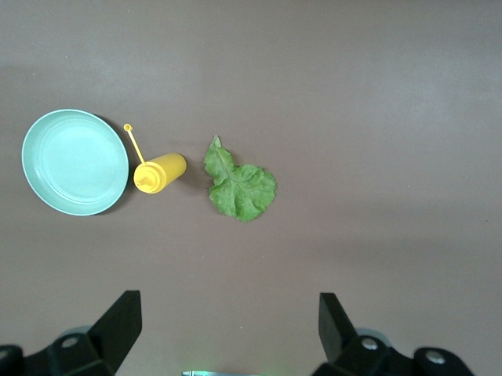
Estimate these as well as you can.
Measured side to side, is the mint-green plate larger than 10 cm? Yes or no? Yes.
